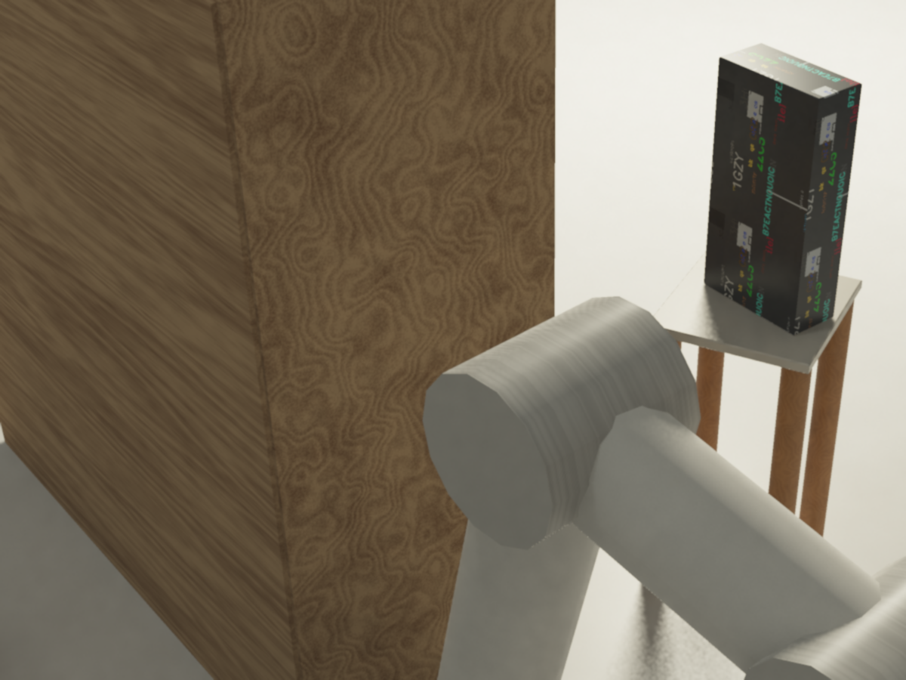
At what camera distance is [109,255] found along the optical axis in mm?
954

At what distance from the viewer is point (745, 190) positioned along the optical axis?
101.2cm

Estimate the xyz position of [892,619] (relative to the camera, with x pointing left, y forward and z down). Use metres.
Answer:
(-0.176, 0.597, 0.112)

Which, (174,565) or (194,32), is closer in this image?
(194,32)

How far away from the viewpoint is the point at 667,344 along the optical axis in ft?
2.210

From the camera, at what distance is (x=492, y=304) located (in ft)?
3.014

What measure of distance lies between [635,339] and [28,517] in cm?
76.0

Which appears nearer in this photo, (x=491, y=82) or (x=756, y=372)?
(x=491, y=82)

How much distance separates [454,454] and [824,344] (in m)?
0.427

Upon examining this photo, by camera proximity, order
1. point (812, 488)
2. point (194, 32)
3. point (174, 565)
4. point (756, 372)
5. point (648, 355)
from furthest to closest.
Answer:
point (756, 372), point (812, 488), point (174, 565), point (194, 32), point (648, 355)

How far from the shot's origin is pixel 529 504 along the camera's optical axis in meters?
0.647

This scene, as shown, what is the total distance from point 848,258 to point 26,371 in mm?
863

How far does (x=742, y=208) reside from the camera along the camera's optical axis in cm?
102.2

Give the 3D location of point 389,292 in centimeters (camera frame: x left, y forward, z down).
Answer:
(3.7, 86.0, -2.7)

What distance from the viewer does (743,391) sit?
138.9 cm

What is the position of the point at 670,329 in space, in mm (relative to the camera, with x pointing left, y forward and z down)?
(-151, 1036, -7)

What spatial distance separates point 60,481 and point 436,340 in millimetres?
492

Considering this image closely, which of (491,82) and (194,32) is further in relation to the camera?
(491,82)

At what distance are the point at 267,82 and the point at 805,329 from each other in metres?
0.455

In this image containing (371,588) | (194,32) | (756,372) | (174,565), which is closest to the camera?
(194,32)

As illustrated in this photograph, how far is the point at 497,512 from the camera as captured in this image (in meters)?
0.671

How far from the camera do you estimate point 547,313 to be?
95.5cm

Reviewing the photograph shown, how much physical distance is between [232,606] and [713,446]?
1.385 ft
